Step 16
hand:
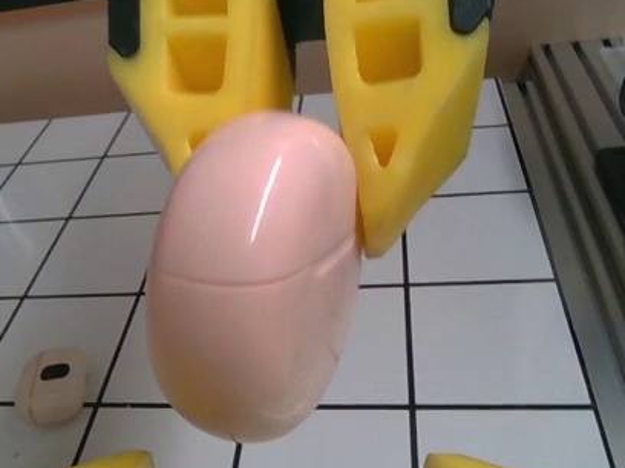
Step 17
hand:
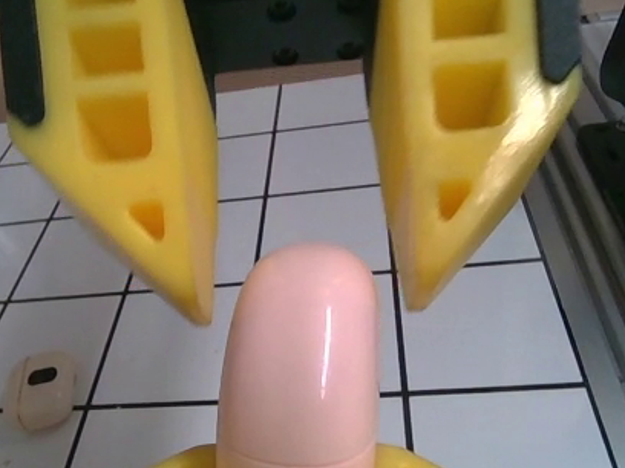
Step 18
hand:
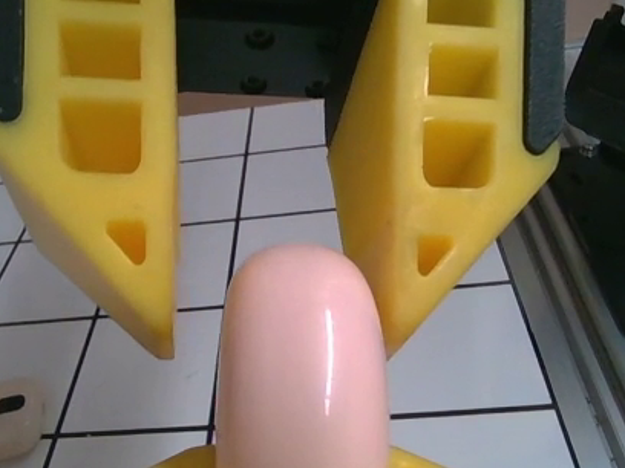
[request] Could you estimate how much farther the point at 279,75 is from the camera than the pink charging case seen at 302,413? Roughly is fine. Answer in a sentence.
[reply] I'd say 8 cm.
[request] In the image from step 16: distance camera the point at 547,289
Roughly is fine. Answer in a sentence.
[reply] The depth is 41 cm.
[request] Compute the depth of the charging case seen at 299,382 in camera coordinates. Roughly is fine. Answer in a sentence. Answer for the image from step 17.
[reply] The charging case seen at 299,382 sits about 7 cm away.
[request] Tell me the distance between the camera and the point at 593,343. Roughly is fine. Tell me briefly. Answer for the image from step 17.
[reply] Around 36 cm.
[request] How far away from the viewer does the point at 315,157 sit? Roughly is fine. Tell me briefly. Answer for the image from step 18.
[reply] Somewhere near 57 cm.
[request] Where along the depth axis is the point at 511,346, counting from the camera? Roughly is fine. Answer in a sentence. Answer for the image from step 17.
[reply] It's 37 cm away.
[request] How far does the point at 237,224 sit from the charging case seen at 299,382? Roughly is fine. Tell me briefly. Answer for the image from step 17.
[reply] Just about 43 cm.
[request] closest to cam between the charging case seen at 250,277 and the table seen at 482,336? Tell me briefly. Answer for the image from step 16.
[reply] The charging case.
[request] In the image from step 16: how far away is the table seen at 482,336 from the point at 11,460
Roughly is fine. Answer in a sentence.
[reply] They're about 30 cm apart.
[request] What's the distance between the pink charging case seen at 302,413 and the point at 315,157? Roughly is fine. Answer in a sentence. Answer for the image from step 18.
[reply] It's about 51 cm.
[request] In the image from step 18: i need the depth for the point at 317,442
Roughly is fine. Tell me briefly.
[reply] 6 cm, roughly.
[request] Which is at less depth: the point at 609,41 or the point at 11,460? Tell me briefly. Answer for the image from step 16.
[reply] The point at 11,460, by the look of it.
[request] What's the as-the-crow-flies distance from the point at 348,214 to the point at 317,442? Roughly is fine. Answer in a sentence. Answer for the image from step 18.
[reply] I'd say 6 cm.
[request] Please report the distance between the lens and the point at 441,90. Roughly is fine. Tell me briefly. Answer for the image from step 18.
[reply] 10 cm.
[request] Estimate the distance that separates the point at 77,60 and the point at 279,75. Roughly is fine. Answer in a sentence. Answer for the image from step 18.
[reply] I'd say 7 cm.
